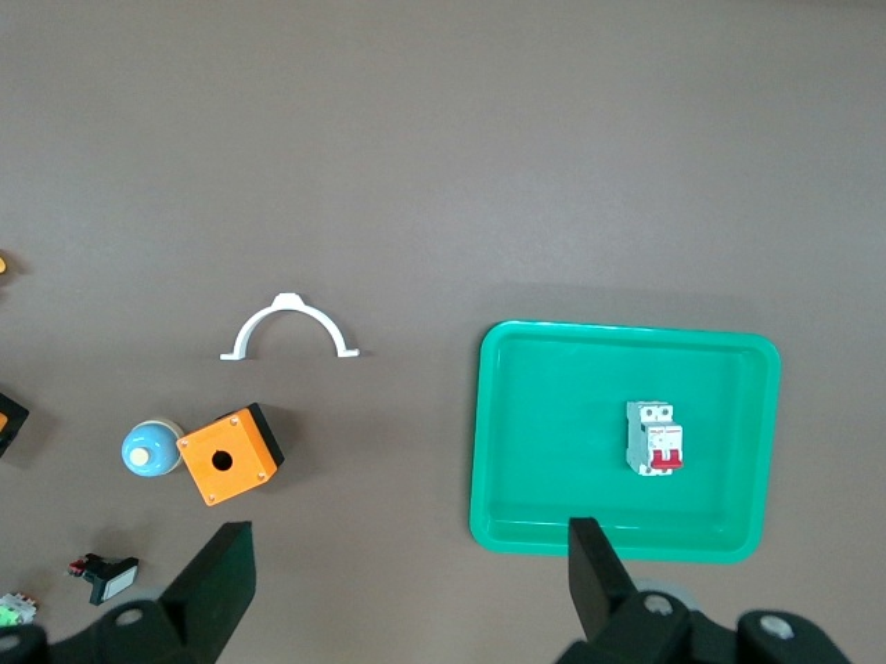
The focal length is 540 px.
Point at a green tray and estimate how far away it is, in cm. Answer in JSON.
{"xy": [558, 381], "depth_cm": 61.1}
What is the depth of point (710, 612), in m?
0.636
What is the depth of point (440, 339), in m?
0.606
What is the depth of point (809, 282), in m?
0.603
